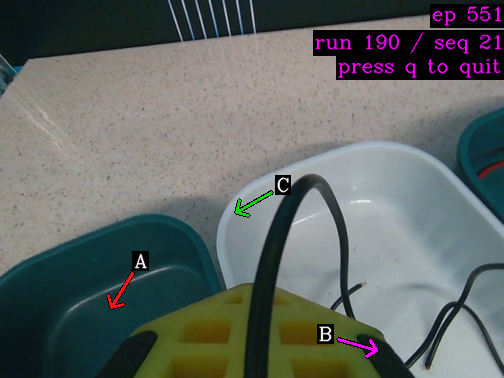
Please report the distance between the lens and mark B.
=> 5.7 cm.
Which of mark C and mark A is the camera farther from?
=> Mark A.
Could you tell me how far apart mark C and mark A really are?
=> 13.3 cm.
